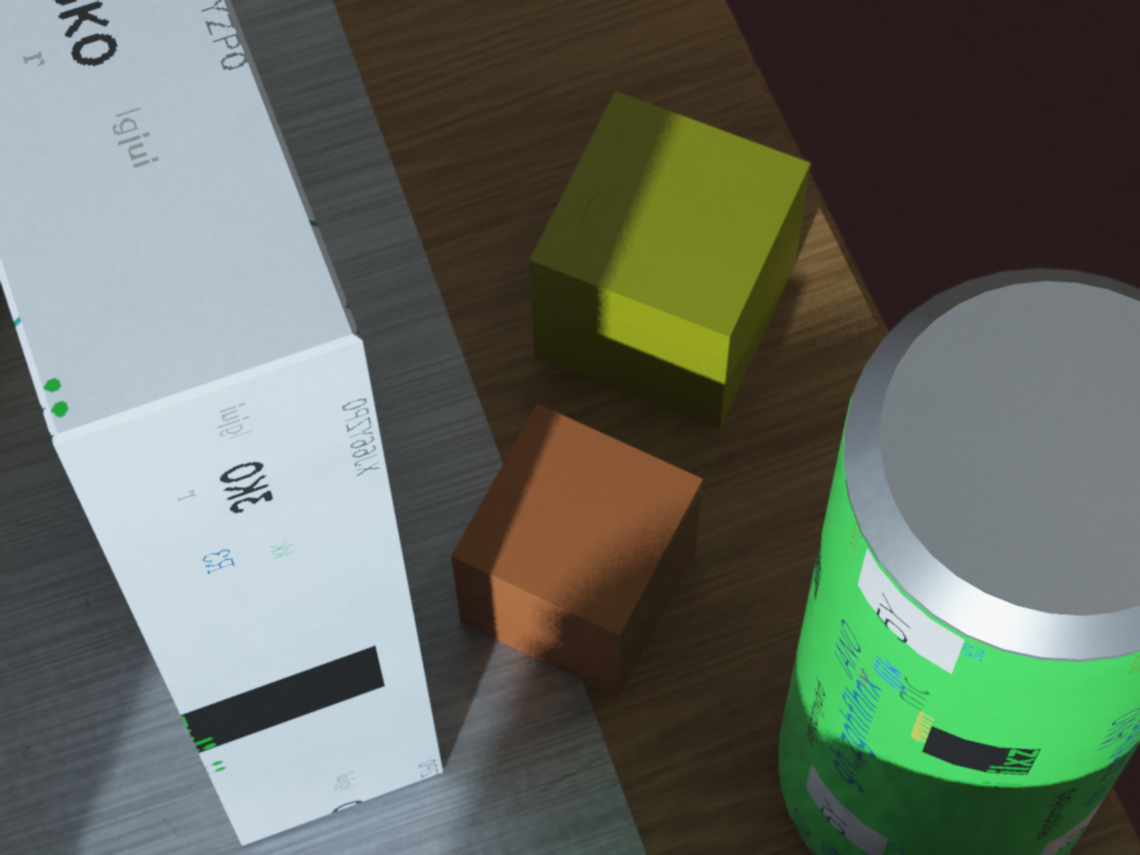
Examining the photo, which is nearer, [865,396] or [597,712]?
[865,396]

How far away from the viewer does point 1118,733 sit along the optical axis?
338 millimetres

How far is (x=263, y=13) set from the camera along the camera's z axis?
0.497 meters

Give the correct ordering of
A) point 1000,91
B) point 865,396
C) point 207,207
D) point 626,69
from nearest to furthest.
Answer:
point 207,207 → point 865,396 → point 626,69 → point 1000,91

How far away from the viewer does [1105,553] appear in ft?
0.995

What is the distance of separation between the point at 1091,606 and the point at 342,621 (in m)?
0.108

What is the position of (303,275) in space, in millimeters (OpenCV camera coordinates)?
(-30, -17, 286)

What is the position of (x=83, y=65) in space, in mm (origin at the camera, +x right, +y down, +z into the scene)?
(-57, -43, 298)

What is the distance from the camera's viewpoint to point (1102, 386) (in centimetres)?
31.3

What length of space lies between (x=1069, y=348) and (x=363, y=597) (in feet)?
0.336

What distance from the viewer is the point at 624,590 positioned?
0.412 meters

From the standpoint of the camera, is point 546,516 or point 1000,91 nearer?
point 546,516

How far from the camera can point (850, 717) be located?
356mm

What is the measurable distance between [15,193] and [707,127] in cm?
17.7

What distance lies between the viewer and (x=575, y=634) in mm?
419

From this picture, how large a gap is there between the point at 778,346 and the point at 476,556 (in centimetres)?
8.2

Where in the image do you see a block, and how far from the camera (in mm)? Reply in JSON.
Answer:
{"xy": [577, 549], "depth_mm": 415}

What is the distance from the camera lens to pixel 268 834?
42.5 cm

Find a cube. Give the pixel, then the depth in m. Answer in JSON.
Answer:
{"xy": [666, 258], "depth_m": 0.431}
